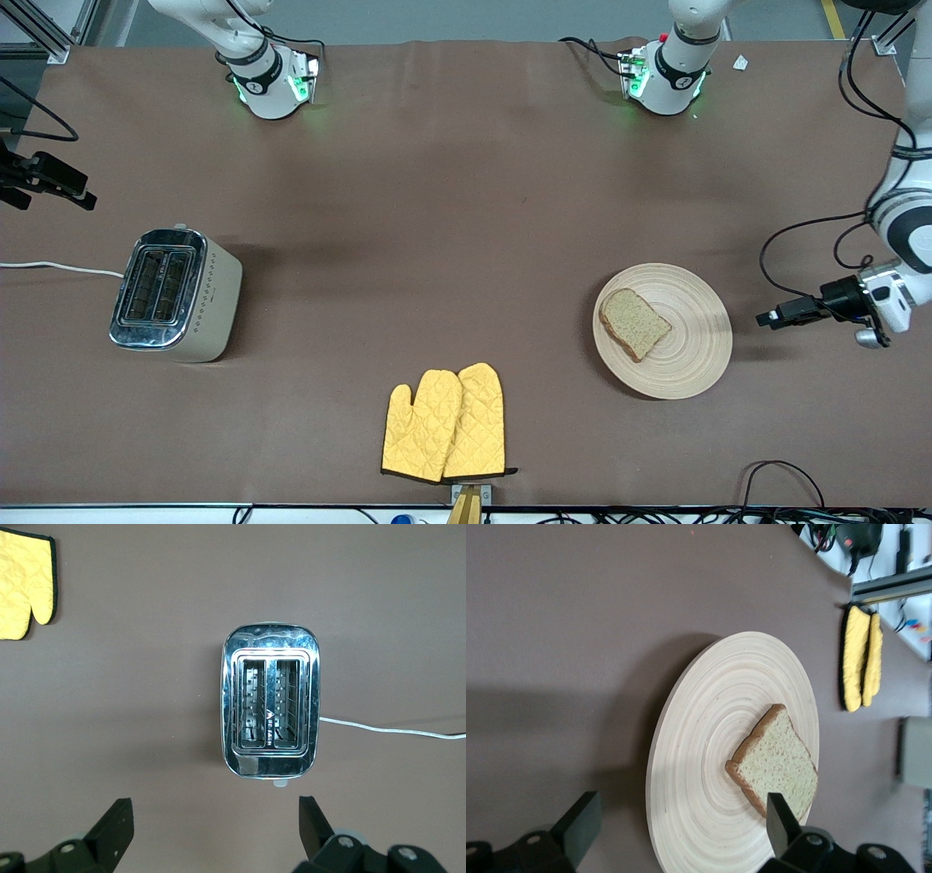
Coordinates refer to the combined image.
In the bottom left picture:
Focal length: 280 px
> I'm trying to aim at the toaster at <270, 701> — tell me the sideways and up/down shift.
2.8 inches right, 1.0 inches up
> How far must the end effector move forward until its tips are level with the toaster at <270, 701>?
about 11.0 inches
